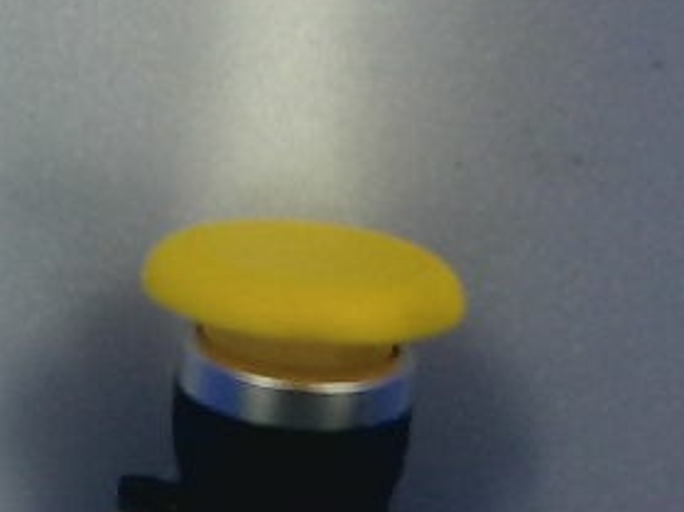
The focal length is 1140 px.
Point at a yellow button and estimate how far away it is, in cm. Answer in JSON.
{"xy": [261, 278], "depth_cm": 14.1}
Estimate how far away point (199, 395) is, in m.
0.14
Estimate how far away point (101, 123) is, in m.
0.16
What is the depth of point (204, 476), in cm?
13.9
